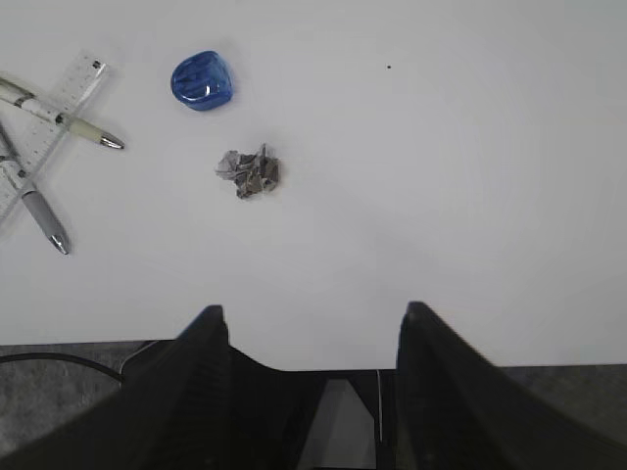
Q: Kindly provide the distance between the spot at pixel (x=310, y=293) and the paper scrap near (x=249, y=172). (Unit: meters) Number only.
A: 0.094
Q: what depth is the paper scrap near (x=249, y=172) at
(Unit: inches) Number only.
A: 12.9
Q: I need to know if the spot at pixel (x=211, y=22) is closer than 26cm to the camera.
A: no
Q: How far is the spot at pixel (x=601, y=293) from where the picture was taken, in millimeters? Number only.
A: 307
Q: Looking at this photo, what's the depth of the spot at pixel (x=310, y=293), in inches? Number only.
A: 13.2
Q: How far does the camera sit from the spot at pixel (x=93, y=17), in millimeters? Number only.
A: 381
